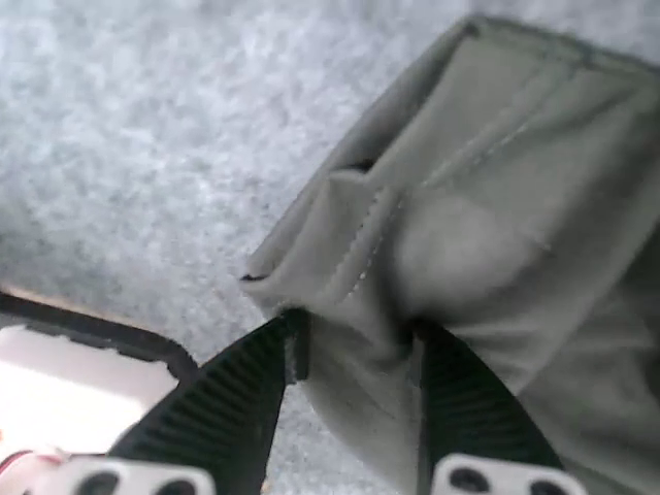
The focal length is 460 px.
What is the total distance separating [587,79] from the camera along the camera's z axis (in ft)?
0.251

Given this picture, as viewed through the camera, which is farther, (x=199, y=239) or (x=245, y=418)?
(x=199, y=239)

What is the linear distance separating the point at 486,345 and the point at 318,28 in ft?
0.252

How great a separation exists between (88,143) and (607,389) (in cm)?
13.5

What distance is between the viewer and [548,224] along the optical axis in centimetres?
9.3

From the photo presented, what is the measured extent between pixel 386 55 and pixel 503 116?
0.076 ft

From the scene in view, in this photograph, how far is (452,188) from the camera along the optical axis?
3.69 inches

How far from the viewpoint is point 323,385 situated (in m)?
0.127

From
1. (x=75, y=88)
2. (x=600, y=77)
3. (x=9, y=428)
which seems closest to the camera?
(x=600, y=77)

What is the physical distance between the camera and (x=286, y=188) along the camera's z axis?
10.1 cm

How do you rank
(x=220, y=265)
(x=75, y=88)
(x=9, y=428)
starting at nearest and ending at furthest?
(x=75, y=88), (x=220, y=265), (x=9, y=428)

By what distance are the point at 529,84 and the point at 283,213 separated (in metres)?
0.056

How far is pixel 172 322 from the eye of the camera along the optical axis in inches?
5.20

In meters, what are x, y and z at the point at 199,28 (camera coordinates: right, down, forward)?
(-0.026, -0.040, 0.086)

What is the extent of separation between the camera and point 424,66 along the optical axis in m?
0.082

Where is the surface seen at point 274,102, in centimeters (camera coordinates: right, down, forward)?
(-1.3, -2.8, 9.1)

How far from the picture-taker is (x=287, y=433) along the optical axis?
152 millimetres

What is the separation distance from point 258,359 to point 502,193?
6.3cm

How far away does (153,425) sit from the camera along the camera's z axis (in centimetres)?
8.6

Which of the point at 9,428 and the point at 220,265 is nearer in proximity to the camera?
the point at 220,265

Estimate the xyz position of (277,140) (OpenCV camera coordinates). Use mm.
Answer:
(-13, -22, 95)

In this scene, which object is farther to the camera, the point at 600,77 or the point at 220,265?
the point at 220,265

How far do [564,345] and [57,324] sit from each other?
0.142m
